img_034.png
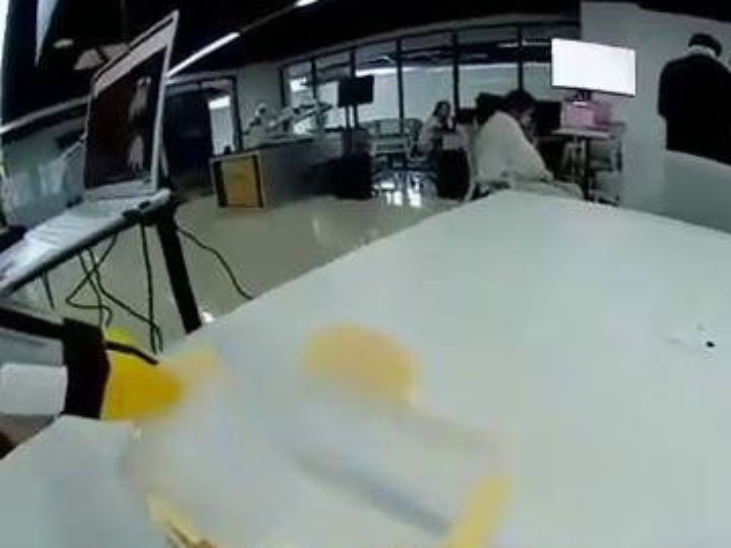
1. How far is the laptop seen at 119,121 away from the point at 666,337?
approx. 74.4 cm
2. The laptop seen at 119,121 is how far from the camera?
approx. 53.4 cm
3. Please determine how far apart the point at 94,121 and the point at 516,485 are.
approx. 79.0 cm
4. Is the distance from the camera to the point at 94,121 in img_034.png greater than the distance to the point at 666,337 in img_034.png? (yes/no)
yes
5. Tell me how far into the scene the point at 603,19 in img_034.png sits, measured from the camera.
approx. 352.3 cm
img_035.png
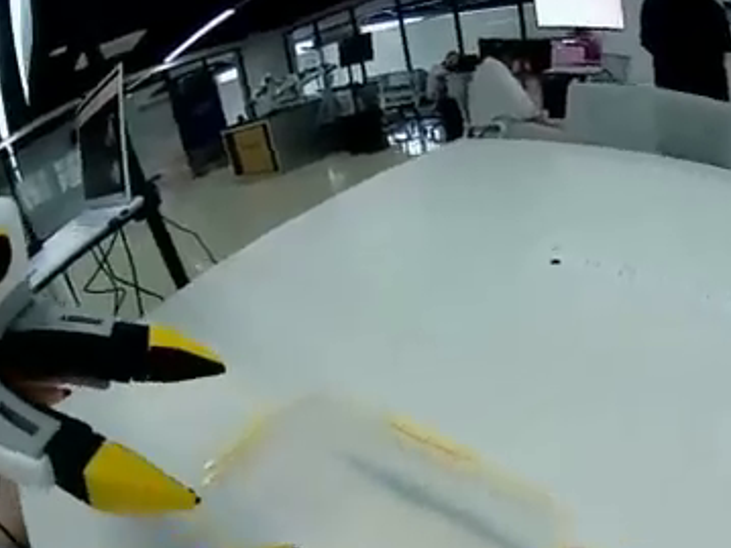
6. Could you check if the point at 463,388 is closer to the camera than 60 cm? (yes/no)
yes
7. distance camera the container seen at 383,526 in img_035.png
approx. 22.7 cm
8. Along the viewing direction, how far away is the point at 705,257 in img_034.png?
approx. 51.5 cm
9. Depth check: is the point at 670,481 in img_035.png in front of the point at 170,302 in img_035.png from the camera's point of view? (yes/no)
yes
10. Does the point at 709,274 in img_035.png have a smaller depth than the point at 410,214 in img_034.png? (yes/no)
yes
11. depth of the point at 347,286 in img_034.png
approx. 52.5 cm
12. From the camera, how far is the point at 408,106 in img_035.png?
approx. 482.5 cm
